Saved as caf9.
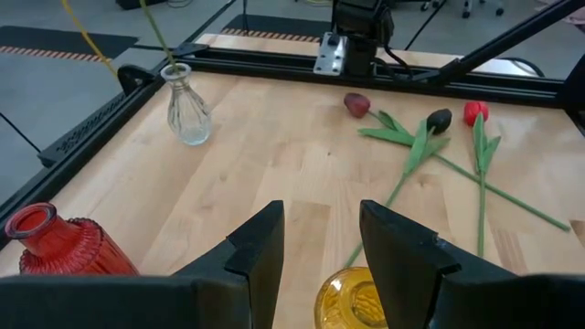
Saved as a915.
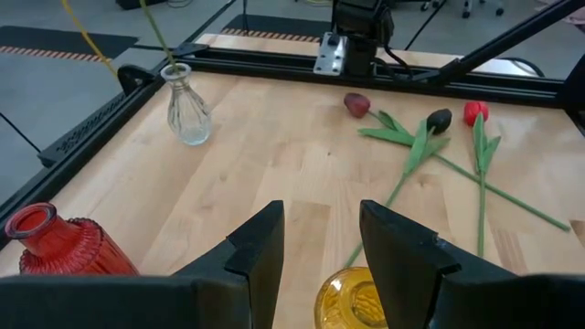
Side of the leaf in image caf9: right.
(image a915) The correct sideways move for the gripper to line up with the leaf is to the right.
